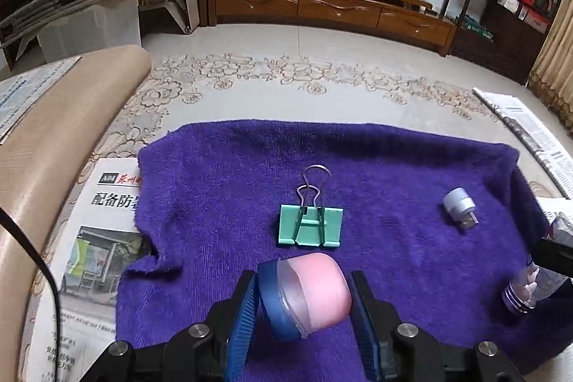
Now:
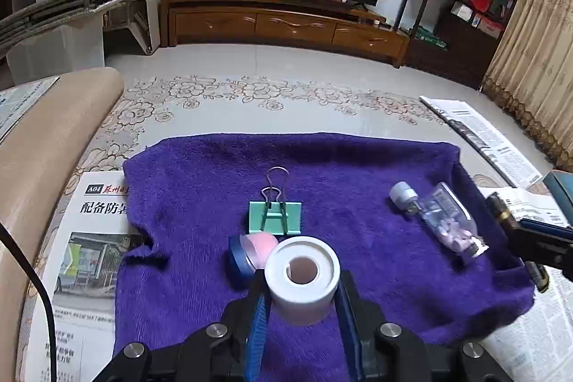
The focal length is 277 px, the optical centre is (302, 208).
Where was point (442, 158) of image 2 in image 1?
[501, 162]
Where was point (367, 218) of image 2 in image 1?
[417, 229]
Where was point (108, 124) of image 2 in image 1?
[131, 105]
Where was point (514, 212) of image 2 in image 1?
[567, 227]
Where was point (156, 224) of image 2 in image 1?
[167, 228]
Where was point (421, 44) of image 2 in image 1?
[467, 34]
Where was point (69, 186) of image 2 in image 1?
[83, 173]
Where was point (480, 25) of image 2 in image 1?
[527, 18]
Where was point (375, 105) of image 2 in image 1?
[427, 95]
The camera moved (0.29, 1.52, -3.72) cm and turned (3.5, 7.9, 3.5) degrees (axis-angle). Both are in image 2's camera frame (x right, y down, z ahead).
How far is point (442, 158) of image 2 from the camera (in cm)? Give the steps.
Match in image 1: (501, 162)
Lens distortion: too large to triangulate
Depth ≈ 30.3 cm
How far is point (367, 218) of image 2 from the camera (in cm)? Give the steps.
Match in image 1: (417, 229)
Lens distortion: too large to triangulate
Depth ≈ 25.0 cm
